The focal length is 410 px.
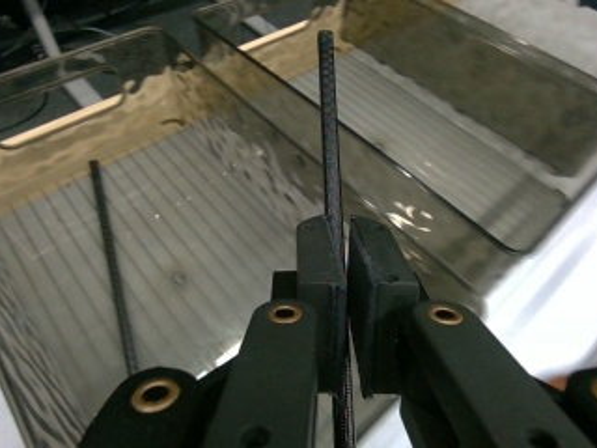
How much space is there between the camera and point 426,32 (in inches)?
12.78

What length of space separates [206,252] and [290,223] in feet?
0.184

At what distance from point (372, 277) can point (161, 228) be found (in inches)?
8.26

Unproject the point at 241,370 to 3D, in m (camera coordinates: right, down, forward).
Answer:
(-0.008, 0.021, 0.059)

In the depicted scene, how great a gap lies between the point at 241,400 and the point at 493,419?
0.104ft

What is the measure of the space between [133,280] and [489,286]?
0.199 meters

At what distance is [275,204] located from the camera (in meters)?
0.264

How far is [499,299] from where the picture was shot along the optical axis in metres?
0.251

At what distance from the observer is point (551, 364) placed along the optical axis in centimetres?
22.8

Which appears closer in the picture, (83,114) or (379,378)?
(379,378)

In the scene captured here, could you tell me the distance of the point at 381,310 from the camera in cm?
7.8

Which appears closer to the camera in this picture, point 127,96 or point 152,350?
point 152,350

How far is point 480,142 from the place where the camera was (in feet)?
1.070

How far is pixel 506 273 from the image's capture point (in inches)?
7.57

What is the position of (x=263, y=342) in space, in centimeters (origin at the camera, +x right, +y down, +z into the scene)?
(-0.5, 1.9, 6.5)

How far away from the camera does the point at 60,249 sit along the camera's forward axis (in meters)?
0.251

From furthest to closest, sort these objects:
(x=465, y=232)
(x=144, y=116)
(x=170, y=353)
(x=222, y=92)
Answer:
(x=144, y=116)
(x=222, y=92)
(x=170, y=353)
(x=465, y=232)

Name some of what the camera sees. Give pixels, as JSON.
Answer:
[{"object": "chopstick", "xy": [327, 120]}]
